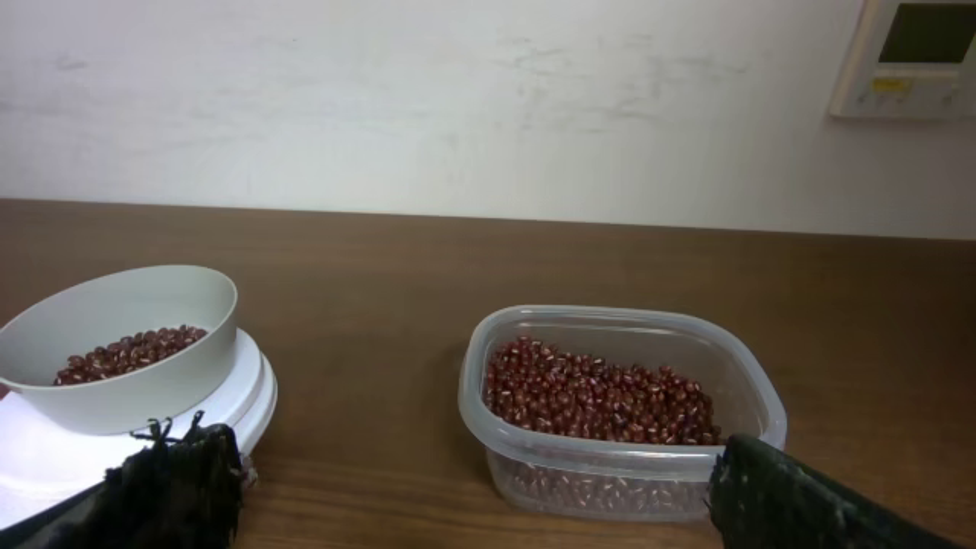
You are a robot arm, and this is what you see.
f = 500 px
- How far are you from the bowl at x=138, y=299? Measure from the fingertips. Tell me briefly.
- 0.329 m away.
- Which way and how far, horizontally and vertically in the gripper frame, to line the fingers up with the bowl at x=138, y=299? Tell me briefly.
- Move the gripper 0.233 m left and 0.081 m down.
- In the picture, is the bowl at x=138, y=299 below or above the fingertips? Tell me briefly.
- In the picture, the bowl at x=138, y=299 is above the fingertips.
